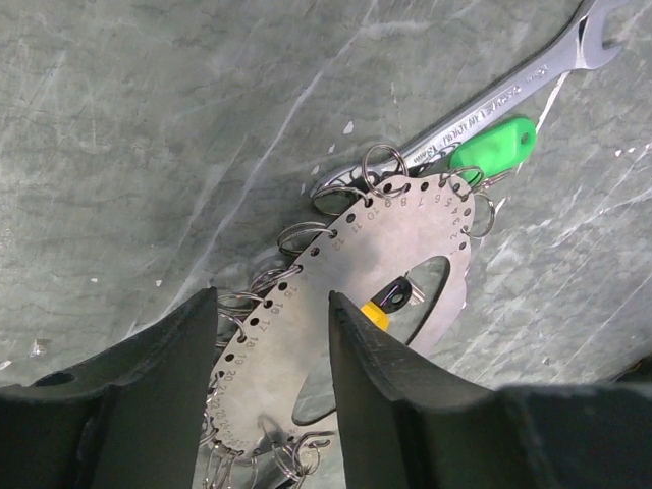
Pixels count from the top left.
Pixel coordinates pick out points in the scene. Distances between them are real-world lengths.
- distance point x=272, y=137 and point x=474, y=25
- approx. 9.5 cm
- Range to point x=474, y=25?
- approx. 18.2 cm
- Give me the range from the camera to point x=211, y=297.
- approx. 13.6 cm
